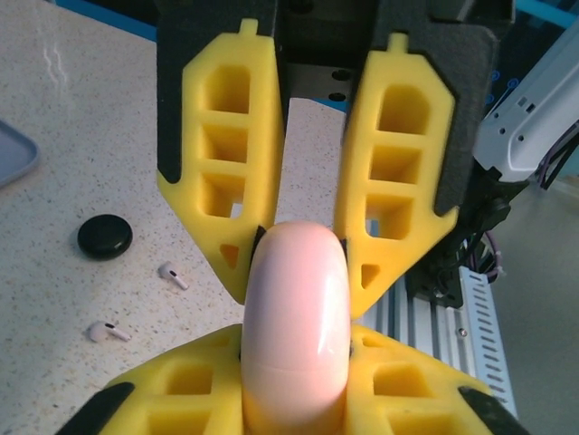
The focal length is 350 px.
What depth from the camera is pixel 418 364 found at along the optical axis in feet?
0.219

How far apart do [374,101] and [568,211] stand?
748 mm

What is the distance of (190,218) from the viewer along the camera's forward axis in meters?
0.084

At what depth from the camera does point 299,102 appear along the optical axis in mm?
623

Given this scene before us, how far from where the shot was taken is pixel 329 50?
10.7cm

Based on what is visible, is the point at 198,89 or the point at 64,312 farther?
the point at 64,312

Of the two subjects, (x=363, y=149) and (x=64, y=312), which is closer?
(x=363, y=149)

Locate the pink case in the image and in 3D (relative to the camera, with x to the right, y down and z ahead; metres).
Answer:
(294, 307), at (0.001, 0.015, 0.060)

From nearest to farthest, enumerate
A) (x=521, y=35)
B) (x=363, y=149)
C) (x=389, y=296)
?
(x=363, y=149), (x=389, y=296), (x=521, y=35)

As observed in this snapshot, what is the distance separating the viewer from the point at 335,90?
0.127 m

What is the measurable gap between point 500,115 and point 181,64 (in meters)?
0.353

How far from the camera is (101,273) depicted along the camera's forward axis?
33.4cm

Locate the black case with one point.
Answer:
(104, 236)

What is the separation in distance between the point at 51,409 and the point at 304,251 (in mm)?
296

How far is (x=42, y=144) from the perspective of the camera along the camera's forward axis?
1.354ft

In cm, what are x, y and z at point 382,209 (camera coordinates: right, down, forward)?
(2.3, -0.2, 8.9)

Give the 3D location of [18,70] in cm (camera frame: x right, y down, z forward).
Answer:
(-37.5, -20.3, 48.3)

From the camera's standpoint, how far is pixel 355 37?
0.101 meters

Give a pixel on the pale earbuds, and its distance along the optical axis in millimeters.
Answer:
[172,275], 340 millimeters

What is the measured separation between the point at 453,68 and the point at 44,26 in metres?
0.711
